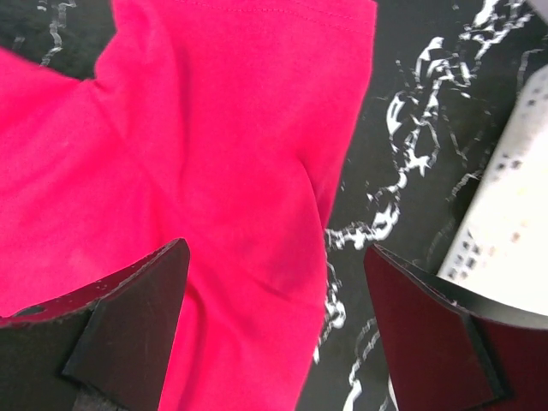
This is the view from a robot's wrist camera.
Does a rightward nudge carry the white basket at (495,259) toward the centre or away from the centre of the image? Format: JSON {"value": "away from the centre"}
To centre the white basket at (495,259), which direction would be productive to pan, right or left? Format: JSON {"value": "right"}
